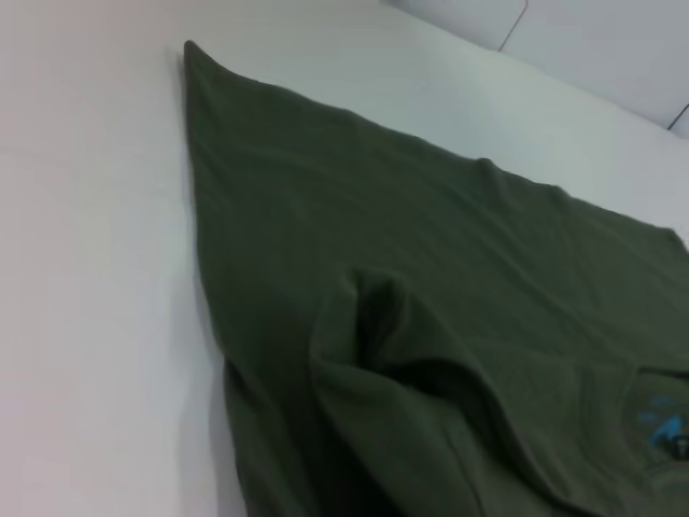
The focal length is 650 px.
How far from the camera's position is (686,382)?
0.436 metres

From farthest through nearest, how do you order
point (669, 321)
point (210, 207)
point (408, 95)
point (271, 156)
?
point (408, 95) > point (669, 321) > point (271, 156) > point (210, 207)

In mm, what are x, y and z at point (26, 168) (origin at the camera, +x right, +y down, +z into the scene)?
(-140, -43, 299)

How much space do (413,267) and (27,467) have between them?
24.2cm

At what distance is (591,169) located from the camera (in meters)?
0.717

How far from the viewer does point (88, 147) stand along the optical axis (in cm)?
33.3

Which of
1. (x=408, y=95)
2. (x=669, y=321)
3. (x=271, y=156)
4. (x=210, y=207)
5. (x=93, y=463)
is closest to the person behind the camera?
(x=93, y=463)

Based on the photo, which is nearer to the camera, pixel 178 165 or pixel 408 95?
pixel 178 165

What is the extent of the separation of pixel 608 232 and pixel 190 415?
0.462 m

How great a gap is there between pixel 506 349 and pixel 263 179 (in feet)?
0.555

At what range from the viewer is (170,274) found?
11.39 inches

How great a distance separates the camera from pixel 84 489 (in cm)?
20.2

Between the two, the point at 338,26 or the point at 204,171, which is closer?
the point at 204,171

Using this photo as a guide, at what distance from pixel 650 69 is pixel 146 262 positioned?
963mm

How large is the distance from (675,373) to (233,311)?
32.0cm

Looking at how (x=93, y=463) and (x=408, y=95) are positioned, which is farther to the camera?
(x=408, y=95)

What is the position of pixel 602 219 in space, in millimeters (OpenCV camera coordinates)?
(241, -40, 602)

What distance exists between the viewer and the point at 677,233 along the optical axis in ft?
2.253

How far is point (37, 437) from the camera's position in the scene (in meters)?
0.207

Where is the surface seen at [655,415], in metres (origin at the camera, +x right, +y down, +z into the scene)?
(0.185, 0.089, 0.386)

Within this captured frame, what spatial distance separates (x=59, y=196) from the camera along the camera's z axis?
0.970 feet

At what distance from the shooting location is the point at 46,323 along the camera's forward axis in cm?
24.1

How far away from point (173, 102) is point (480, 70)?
51.1 centimetres
